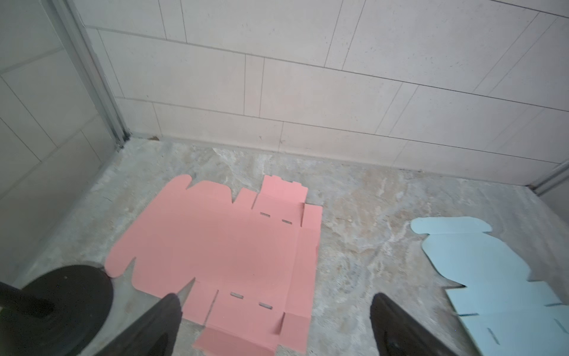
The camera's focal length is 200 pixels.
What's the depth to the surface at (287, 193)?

41.7 cm.

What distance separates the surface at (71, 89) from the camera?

38.5 cm.

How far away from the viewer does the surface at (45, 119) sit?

34.6 cm.

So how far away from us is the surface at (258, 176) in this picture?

45.6 cm.

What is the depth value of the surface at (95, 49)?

39.0 cm.

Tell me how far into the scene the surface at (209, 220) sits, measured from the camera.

36.4 cm.

